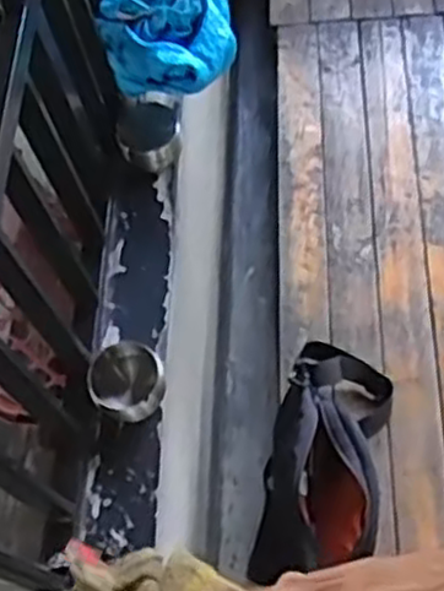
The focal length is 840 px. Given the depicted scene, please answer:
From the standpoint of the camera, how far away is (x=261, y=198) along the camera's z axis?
173.9cm

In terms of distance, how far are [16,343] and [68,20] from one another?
1.707 ft

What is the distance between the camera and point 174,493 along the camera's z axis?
1.42m

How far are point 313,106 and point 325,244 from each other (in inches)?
11.61

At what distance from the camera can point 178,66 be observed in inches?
44.65

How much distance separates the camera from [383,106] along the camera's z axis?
163.3 cm

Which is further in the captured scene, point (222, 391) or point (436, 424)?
point (222, 391)

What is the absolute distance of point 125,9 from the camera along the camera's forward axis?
3.764 ft

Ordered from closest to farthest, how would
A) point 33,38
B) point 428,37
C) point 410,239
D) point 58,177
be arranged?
point 33,38
point 58,177
point 410,239
point 428,37

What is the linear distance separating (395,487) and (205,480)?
32.4 cm

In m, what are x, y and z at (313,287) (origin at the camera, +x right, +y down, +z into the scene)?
(0.161, -0.015, 1.490)

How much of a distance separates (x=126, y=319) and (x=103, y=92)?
0.33 meters

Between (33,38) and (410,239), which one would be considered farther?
(410,239)

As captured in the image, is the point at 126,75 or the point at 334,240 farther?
the point at 334,240

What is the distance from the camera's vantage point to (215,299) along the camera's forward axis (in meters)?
1.58

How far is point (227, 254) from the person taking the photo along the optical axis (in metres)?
1.62

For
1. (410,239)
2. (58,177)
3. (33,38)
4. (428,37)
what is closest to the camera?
(33,38)

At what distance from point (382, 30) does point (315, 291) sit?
0.60m

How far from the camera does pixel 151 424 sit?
110.5 cm

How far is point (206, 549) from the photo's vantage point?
1.43 metres

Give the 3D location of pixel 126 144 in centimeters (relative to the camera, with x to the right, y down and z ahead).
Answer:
(-13.8, -21.9, 121.1)

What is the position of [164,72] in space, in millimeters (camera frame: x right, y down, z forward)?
(-80, -310, 1162)

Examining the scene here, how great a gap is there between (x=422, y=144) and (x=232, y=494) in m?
0.74
